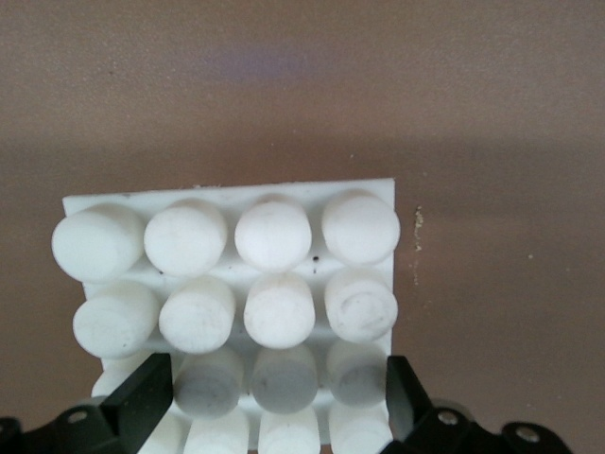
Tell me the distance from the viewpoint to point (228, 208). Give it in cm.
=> Approximately 14.3 cm.
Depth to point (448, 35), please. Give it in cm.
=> Approximately 13.3 cm.
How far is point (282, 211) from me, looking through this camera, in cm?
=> Approximately 12.8 cm.
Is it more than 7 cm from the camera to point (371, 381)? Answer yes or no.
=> Yes.
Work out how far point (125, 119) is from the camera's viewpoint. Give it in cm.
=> Approximately 13.6 cm.
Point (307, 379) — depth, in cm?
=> Approximately 14.8 cm.
